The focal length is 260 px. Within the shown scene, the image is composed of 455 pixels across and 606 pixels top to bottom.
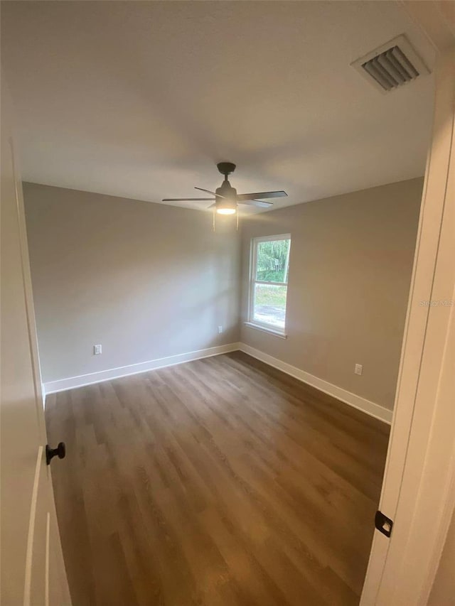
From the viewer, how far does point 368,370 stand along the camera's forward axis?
2756 millimetres

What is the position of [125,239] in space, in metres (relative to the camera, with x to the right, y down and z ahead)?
(-1.32, -0.82, 3.31)

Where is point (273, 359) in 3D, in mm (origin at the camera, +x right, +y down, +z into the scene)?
(706, 875, 3930)

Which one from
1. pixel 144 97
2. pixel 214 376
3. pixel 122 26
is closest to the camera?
pixel 122 26

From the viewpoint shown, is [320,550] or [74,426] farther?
[74,426]

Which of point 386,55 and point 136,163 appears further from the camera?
point 136,163

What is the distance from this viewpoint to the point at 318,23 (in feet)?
2.92

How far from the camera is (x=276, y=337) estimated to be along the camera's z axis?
387cm

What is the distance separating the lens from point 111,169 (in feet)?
7.50

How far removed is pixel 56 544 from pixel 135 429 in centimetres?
161

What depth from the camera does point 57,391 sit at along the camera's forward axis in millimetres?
3078

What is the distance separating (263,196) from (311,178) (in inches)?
25.2

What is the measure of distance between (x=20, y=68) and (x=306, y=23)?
1.19 metres

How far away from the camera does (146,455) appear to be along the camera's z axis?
211 cm

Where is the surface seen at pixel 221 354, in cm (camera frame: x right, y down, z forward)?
(-10, 89, 438)

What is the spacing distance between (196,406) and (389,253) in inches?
100

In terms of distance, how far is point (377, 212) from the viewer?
2.58 meters

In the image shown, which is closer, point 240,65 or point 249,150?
point 240,65

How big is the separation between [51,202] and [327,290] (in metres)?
3.31

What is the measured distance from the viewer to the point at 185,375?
11.7ft

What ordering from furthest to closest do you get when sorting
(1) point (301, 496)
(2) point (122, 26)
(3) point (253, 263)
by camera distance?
(3) point (253, 263) → (1) point (301, 496) → (2) point (122, 26)

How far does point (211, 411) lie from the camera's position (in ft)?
8.94

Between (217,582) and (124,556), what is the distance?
52cm
